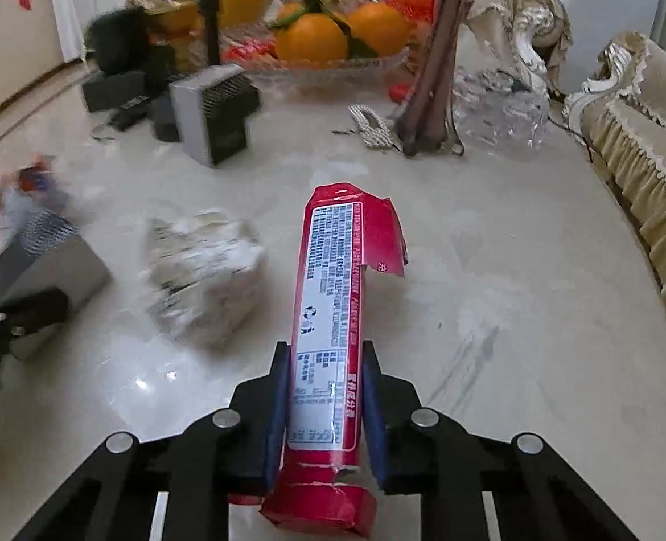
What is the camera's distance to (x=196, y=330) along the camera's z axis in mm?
137

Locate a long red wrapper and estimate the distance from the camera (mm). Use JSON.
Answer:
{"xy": [334, 310], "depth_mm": 117}

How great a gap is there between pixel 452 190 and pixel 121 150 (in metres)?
0.296

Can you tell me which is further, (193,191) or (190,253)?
(193,191)

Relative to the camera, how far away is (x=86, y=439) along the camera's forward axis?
0.118 m

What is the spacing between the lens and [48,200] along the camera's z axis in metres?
0.180

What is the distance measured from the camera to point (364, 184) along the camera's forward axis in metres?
0.249

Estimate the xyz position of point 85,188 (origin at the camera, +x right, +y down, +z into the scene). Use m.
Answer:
(-0.208, -0.069, 0.235)

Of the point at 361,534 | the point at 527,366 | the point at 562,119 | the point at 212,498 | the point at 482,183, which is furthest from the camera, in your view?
the point at 562,119

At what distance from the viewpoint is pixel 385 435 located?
0.073m

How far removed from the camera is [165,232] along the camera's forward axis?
141 millimetres

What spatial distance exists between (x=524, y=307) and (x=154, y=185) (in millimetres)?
271

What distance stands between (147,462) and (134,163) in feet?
0.893

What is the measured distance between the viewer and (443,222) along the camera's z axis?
0.227 metres

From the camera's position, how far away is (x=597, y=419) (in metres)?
0.137

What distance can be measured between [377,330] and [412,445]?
10.1 cm

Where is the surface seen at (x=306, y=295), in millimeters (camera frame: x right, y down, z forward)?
(-9, 9, 124)

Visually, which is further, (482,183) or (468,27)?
(468,27)
